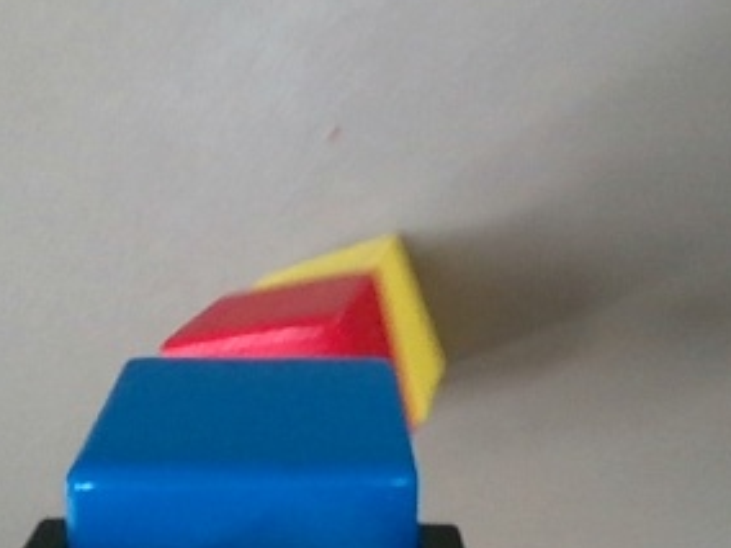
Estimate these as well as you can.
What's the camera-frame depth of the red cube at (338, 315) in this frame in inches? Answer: 9.3 inches
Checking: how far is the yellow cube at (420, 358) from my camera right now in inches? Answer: 12.0 inches
